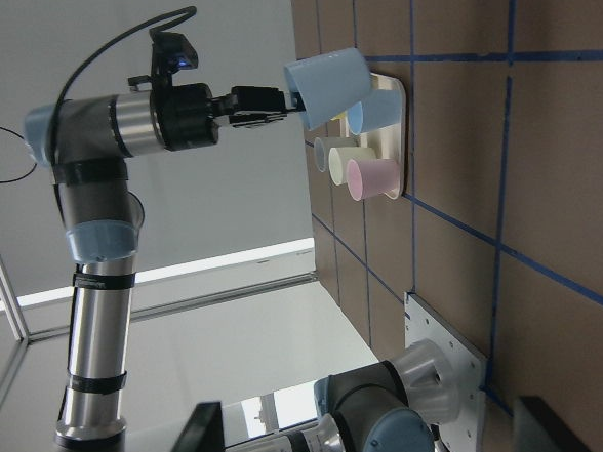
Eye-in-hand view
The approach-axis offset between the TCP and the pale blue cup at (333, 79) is 0.394 meters.
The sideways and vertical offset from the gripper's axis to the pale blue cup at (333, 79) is 0.009 meters to the left and 0.192 meters up.
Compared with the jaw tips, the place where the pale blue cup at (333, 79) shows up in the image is higher.
